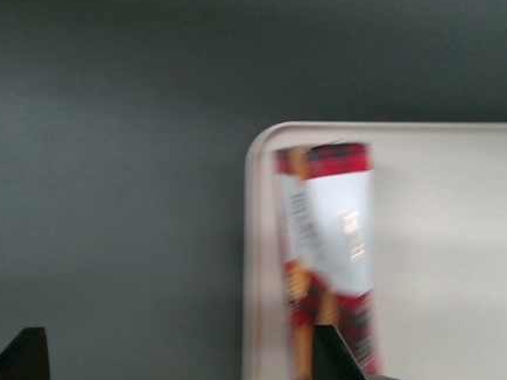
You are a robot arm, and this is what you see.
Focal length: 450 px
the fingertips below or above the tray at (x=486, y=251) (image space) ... below
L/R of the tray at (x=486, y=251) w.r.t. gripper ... right
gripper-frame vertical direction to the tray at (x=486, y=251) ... down
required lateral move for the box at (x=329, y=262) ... right
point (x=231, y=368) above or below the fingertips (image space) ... below
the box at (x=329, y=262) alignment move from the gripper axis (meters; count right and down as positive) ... 0.097, 0.027
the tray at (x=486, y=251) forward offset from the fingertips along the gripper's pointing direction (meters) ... 0.210
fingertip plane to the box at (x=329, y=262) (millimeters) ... 150
